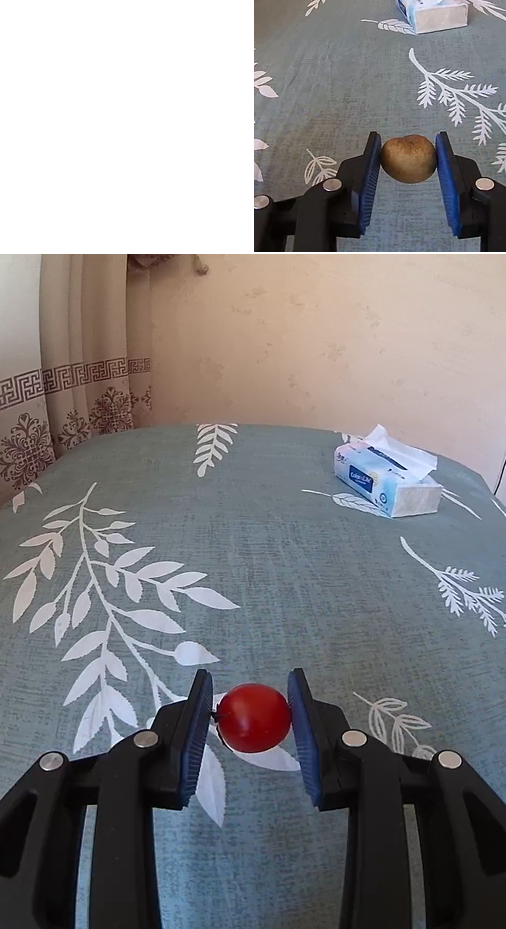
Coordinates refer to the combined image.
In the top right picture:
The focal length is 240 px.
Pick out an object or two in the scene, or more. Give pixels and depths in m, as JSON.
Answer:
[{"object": "tissue box", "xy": [431, 9], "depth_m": 0.318}, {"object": "round brown fruit", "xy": [408, 164], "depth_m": 0.109}]

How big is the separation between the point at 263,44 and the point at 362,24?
0.18m

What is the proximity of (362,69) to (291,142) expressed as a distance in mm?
131

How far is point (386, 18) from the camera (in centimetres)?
38.7

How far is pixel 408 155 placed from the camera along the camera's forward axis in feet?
0.36

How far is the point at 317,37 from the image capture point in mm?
370

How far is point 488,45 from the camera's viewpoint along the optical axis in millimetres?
314

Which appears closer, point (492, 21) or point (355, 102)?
point (355, 102)

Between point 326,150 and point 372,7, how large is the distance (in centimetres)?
31.5

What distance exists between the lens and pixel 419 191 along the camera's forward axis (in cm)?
19.9

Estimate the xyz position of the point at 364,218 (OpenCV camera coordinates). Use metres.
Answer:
(-0.006, 0.031, 0.078)

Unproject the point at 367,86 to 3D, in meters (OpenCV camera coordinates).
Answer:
(-0.016, -0.047, 0.288)

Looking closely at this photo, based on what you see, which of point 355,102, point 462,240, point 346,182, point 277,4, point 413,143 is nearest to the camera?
point 346,182

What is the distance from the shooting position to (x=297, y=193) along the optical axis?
0.684 ft

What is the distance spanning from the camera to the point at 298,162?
0.755 feet

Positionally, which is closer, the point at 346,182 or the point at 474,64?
the point at 346,182

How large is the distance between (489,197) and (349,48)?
31.1 centimetres

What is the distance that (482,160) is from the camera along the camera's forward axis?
20.8 centimetres
